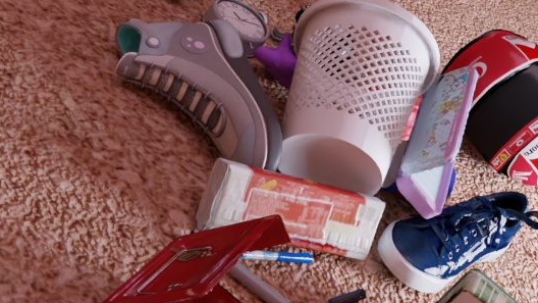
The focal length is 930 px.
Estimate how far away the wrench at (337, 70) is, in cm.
134.7
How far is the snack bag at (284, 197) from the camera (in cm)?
104.9
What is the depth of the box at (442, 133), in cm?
120.5
